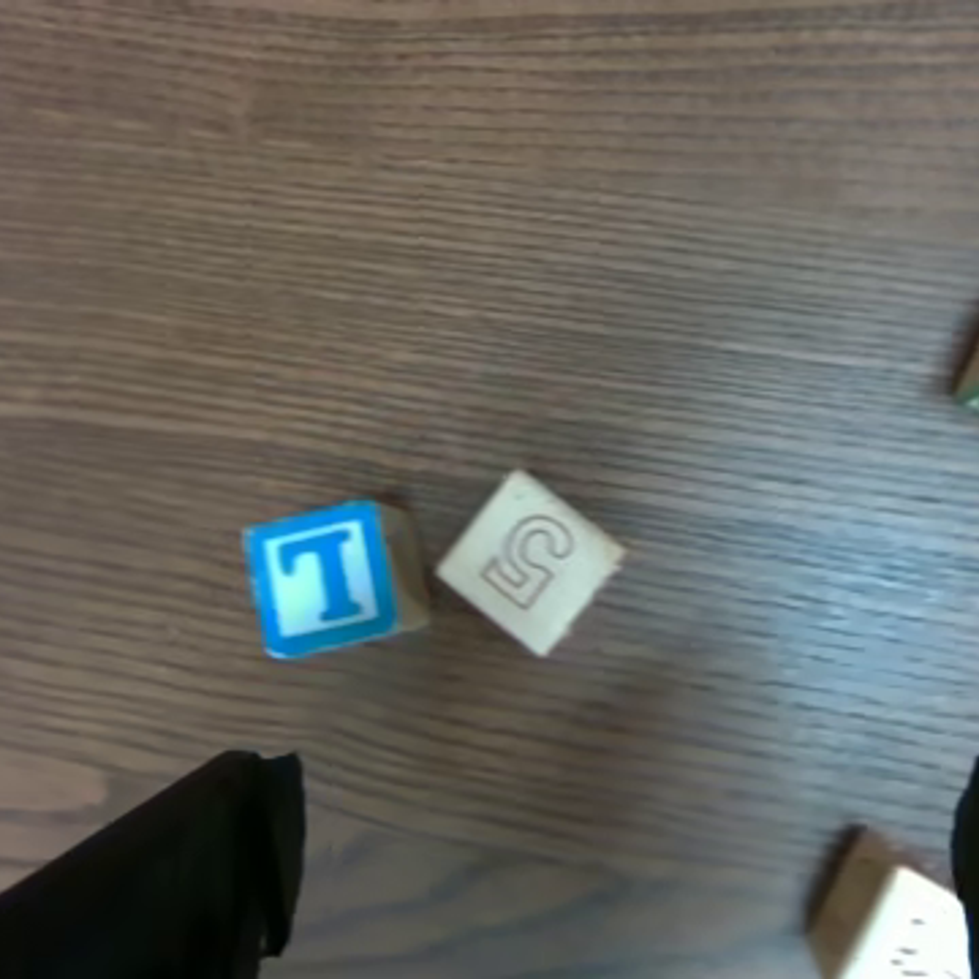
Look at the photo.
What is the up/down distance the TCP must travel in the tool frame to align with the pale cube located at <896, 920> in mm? down 92
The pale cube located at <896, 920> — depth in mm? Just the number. 187
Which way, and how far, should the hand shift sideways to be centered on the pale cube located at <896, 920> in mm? right 65
